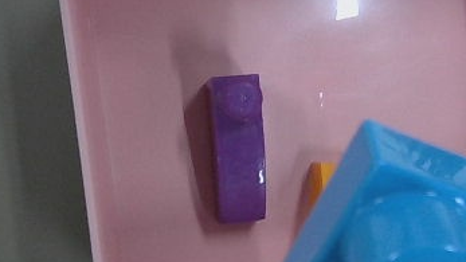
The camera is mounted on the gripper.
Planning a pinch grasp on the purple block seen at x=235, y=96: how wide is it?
Probably around 32 mm.

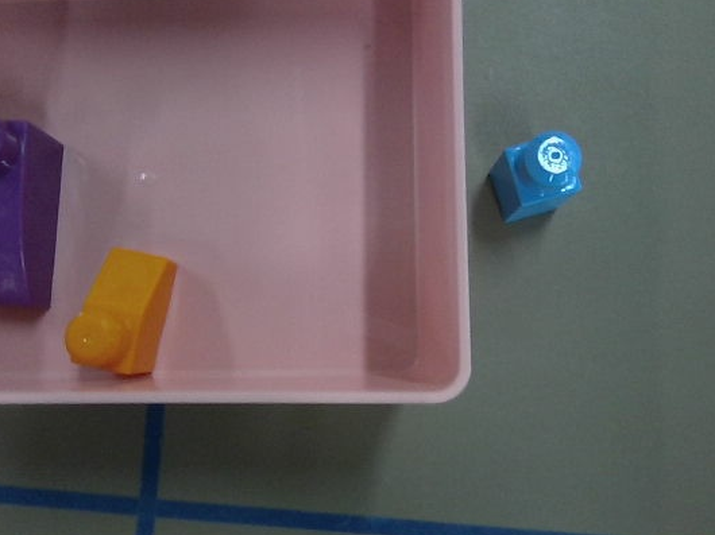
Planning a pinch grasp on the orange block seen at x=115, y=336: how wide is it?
Probably around 42 mm.

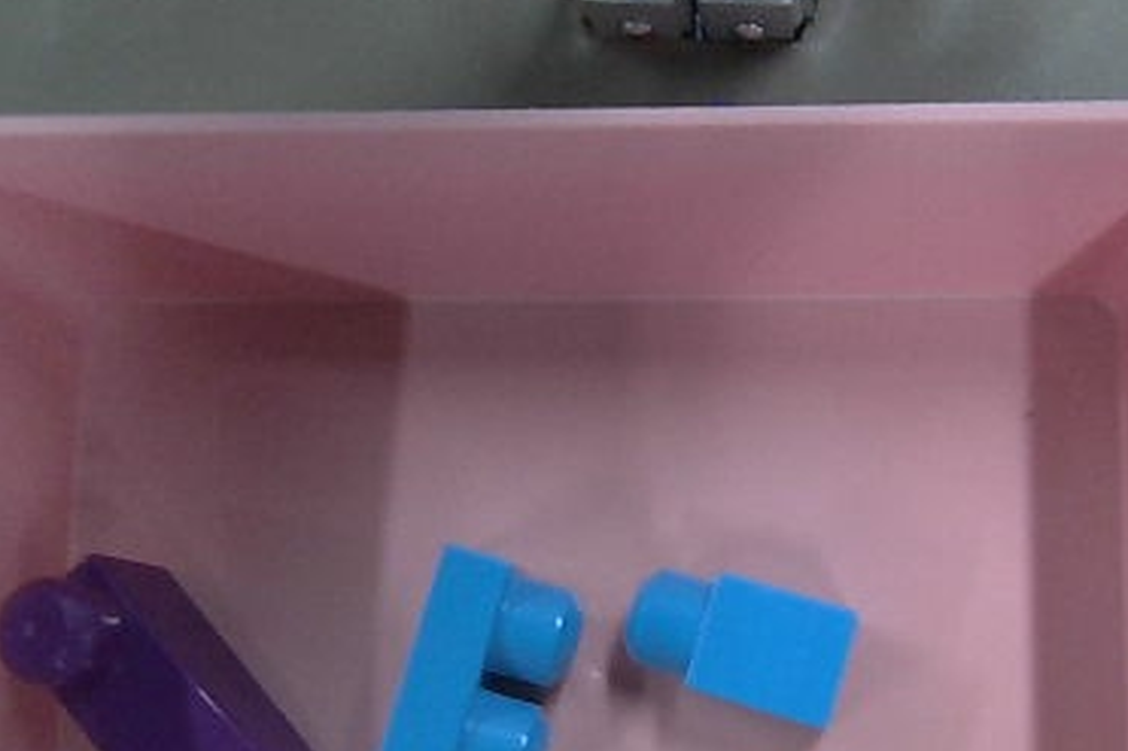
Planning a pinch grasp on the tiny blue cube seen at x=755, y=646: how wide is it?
Probably around 31 mm.

